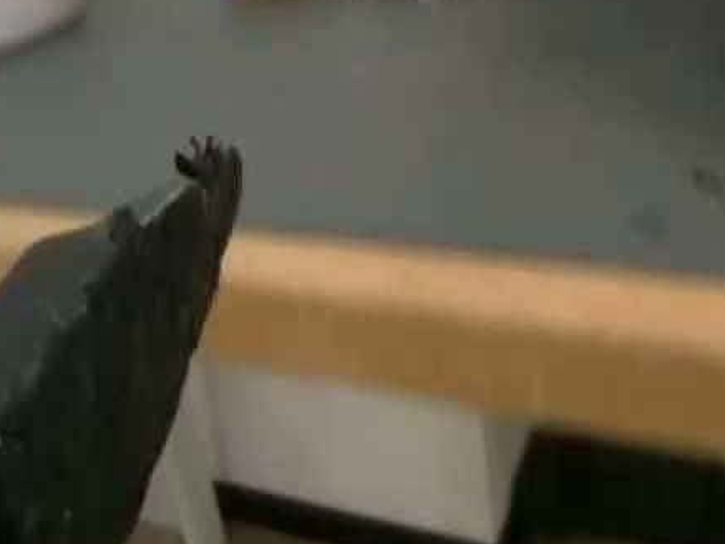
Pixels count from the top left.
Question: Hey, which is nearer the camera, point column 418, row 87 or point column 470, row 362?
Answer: Point column 470, row 362 is closest.

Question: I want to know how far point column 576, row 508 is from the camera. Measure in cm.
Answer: 121.3 cm.

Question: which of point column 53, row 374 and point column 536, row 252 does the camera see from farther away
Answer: The farther one is point column 536, row 252.

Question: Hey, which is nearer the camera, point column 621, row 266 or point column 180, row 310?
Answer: Pretty sure it's point column 180, row 310.

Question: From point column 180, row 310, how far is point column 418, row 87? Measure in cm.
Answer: They're about 24.4 cm apart.

